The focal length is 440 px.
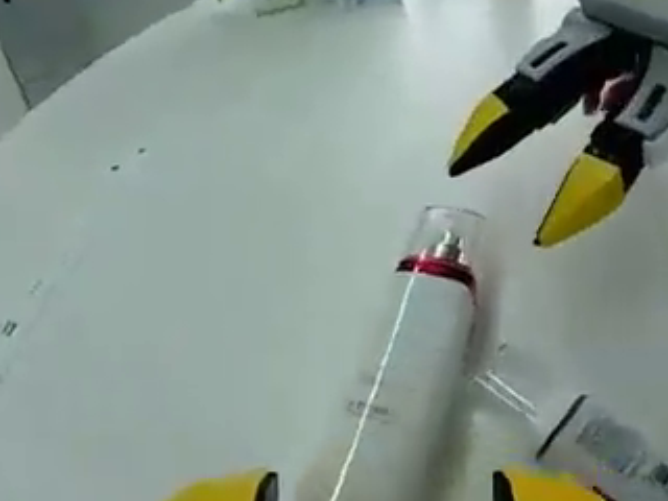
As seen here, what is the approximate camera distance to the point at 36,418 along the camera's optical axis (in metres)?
0.220

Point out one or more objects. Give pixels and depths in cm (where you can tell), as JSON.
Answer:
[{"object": "white counter", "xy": [109, 287], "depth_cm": 29.0}, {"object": "clear-capped tube", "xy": [627, 464]}]

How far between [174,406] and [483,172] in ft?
0.823

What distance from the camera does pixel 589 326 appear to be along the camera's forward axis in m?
0.195

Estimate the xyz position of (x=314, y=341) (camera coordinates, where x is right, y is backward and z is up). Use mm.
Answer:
(-11, -225, -47)

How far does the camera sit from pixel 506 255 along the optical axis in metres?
0.240

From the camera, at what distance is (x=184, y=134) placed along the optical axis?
440 mm

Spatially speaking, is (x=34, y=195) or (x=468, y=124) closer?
(x=468, y=124)

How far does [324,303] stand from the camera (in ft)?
0.794

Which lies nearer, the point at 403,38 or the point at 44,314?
the point at 44,314

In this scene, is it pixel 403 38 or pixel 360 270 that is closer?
pixel 360 270

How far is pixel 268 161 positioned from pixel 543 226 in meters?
0.242

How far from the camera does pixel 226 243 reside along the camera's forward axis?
11.67 inches

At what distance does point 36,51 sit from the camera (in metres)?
2.258

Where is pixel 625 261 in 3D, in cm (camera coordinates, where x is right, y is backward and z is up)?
(17.0, -21.7, -0.5)

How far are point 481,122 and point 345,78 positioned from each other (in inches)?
11.04

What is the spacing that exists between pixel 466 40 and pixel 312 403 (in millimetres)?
485

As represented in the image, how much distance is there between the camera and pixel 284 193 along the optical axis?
0.323 m
